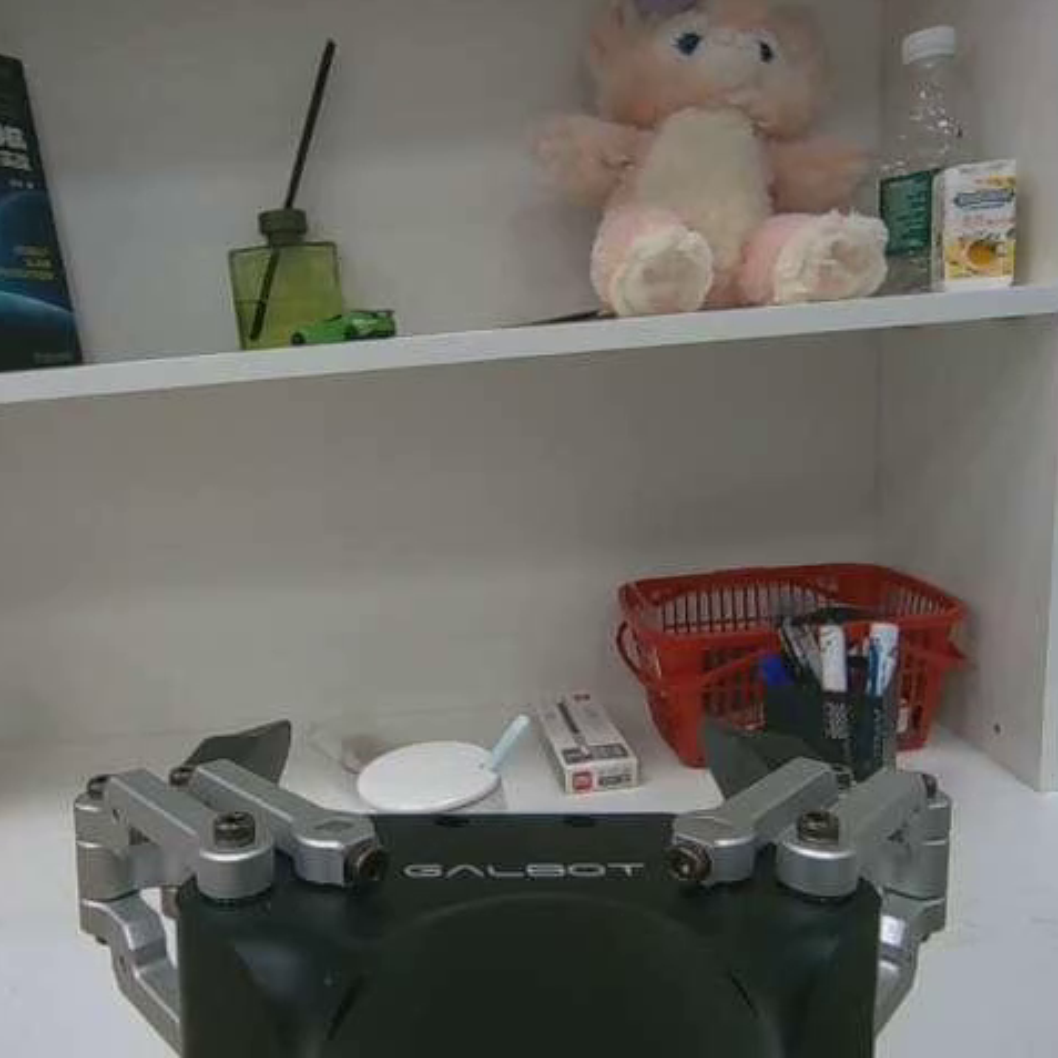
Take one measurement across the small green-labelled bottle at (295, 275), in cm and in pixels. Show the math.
Actual span ≈ 8.7 cm
Opposite edges: (234, 283), (337, 270)
Span in the image = sqrt((337 - 234)^2 + (283 - 270)^2) = 104 px
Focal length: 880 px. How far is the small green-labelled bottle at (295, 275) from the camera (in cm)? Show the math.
Depth = focal length * actual span / span in the image = 880 * 8.7 / 104 = 73.6 cm
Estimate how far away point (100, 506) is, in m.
0.80
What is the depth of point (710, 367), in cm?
77.9
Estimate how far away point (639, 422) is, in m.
0.79
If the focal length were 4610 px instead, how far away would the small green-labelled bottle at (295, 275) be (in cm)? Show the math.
Depth = focal length * actual span / span in the image = 4610 * 8.7 / 104 = 385.6 cm
